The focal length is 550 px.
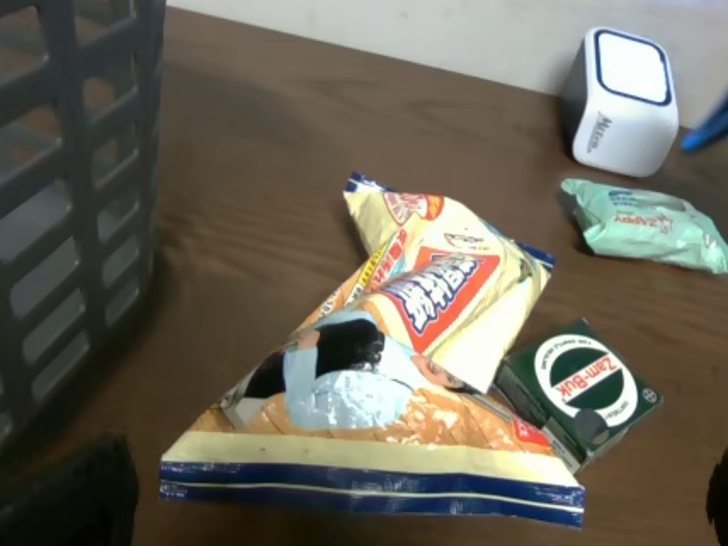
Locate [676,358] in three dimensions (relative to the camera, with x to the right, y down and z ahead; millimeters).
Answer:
(196, 54, 323)

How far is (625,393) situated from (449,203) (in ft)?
0.432

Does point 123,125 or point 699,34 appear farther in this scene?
point 699,34

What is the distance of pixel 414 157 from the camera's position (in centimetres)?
43.7

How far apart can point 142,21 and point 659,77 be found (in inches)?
17.70

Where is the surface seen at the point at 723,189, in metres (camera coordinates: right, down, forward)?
(0.349, -0.082, 0.495)

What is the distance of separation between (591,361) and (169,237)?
0.796 ft

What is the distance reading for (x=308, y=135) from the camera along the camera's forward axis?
0.432 m

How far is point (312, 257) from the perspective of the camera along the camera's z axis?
13.26 inches

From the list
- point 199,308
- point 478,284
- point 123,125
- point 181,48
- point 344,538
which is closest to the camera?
point 123,125

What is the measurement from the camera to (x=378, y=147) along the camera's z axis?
438mm

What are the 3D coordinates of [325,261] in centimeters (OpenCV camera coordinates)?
(-2.1, -0.7, 33.6)

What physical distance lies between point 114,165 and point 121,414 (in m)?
0.109

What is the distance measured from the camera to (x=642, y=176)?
1.555 feet

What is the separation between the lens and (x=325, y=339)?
0.183m

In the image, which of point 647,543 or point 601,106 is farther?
point 601,106

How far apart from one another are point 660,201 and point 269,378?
1.143 feet

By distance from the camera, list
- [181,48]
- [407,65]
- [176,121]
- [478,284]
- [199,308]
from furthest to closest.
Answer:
[407,65]
[181,48]
[176,121]
[199,308]
[478,284]

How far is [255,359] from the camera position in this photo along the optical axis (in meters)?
0.279

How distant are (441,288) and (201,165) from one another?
0.722 ft

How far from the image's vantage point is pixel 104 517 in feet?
0.291

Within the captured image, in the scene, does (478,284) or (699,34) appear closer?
(478,284)

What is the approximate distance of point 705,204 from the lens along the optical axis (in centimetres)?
46.7
